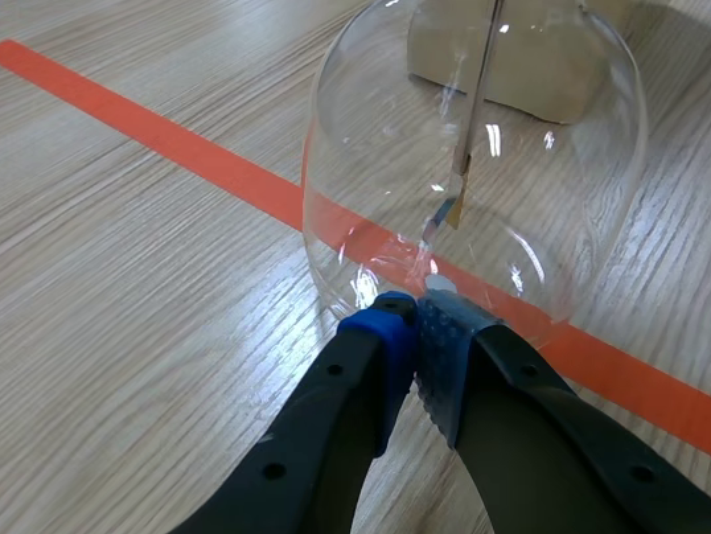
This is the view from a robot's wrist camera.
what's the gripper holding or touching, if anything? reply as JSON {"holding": "clear, round plastic object"}
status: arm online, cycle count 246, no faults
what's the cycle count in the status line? The cycle count is 246.
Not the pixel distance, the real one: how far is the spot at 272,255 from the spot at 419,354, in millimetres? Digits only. 75
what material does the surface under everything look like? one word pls Wood
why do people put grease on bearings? Grease cuts friction and wear between the moving parts and helps keep out dirt and moisture.
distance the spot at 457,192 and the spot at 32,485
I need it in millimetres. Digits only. 203
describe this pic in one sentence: A black gripper with blue fingertips has hold of a clear, round plastic object above a wood-grain surface with a strip of orange-red tape across it, and a tan object sits behind.
